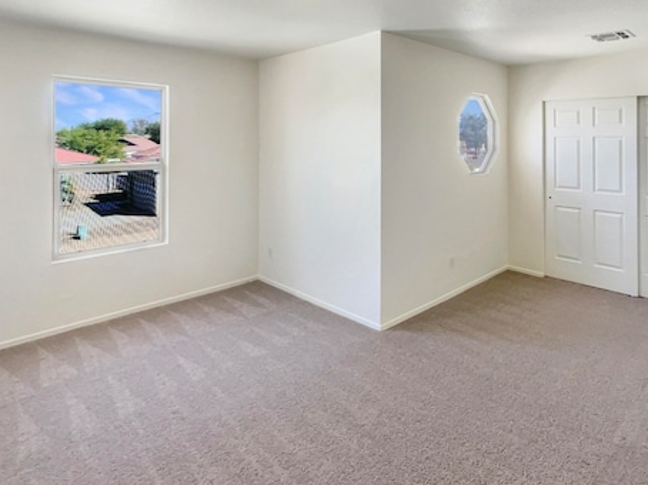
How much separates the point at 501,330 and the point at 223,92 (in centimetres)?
368

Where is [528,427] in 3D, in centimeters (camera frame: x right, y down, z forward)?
(114, 103, 238)

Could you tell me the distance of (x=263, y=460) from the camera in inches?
89.7

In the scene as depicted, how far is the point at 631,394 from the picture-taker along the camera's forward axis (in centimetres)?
261

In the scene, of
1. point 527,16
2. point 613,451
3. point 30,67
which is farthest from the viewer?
point 30,67

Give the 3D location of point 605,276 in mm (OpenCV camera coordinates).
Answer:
(3091, 369, 4550)

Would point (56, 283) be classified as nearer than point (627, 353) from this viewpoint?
No

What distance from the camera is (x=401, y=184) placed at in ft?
12.6

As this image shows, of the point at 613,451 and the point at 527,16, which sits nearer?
the point at 613,451

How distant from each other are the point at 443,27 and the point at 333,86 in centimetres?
112

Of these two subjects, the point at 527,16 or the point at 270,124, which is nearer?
the point at 527,16

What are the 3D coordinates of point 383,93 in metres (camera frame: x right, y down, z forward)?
(0.50, -1.23, 3.59)

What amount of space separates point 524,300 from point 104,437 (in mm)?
3706

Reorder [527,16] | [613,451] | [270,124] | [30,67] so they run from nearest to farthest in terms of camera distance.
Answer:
[613,451], [527,16], [30,67], [270,124]

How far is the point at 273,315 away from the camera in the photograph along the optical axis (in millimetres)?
4213

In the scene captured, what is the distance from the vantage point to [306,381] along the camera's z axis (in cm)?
302

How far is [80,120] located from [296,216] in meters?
2.07

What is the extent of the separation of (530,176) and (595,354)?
257 cm

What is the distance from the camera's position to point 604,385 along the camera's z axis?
2721 millimetres

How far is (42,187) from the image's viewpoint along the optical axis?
12.7 ft

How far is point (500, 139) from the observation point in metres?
5.07

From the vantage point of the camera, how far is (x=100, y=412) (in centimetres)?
280

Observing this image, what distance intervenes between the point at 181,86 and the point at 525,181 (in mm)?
3969
